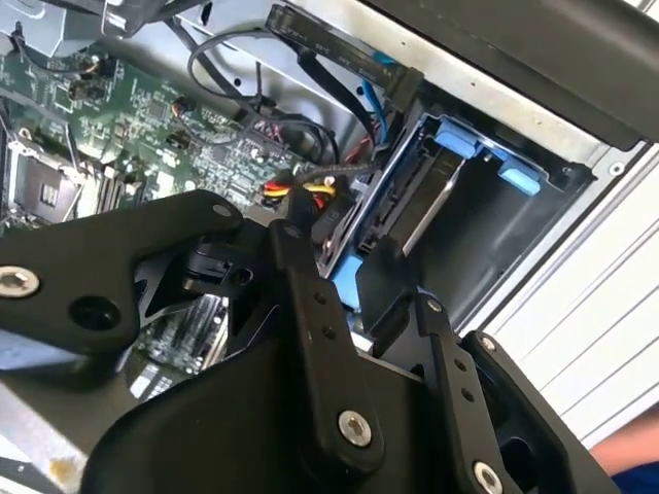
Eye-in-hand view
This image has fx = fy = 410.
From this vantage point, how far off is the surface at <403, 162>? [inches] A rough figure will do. 7 inches
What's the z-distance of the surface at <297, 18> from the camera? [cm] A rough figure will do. 13 centimeters
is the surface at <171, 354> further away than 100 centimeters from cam No
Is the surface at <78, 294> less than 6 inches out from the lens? Yes
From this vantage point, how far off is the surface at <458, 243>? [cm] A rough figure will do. 25 centimeters
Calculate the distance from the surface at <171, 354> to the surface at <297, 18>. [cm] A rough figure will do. 40 centimeters
